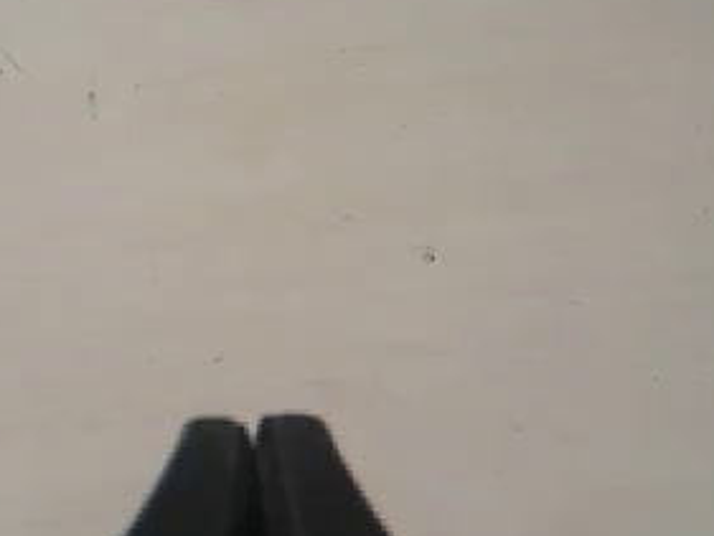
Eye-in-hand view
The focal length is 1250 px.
(1) As seen in the photo, which lies farther from the camera: pixel (608, 255) or pixel (87, 534)?
Solution: Pixel (608, 255).
(2) Could you work out the distance between pixel (49, 283) and pixel (608, 6)?
Solution: 0.27 metres.
(3) Tell me how much more distant pixel (694, 46) is than pixel (649, 196).
Solution: 0.07 metres.
(4) Pixel (49, 283) — depth?
Solution: 0.42 metres.
(5) how far is it pixel (87, 534) to pixel (649, 196)
Solution: 0.22 metres.
(6) What's the z-distance of pixel (608, 6) from the camera?
Solution: 0.53 metres.
(7) Distance of pixel (207, 367) relative to pixel (608, 255)?
Solution: 0.13 metres.
